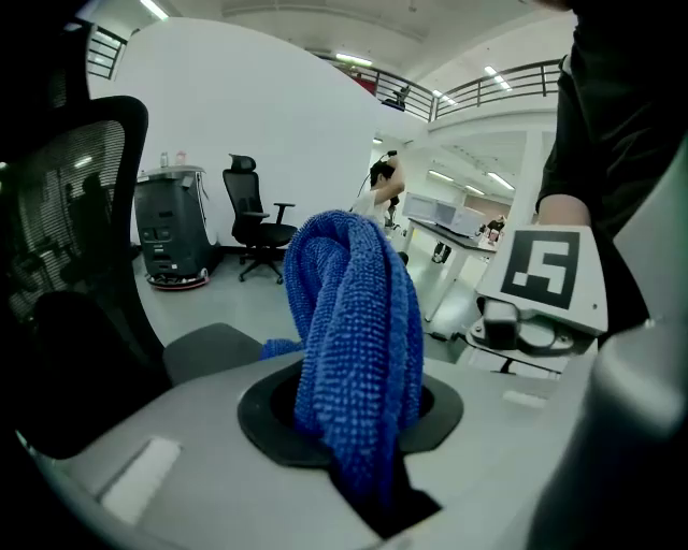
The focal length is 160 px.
- pixel x=219, y=251 range from camera: 1.63 m
- pixel x=342, y=155 depth estimate: 1.57 m
- d_depth(pixel x=444, y=269, pixel x=427, y=346): 1.49 m
- depth of pixel x=215, y=319: 1.00 m
- Euclidean pixel x=219, y=251–pixel x=427, y=346: 2.32 m
- estimated 3D distance, pixel x=444, y=269 to pixel x=215, y=319: 3.19 m
- dist pixel x=342, y=155 to pixel x=461, y=140: 2.93 m
- pixel x=430, y=276 depth estimate: 2.22 m
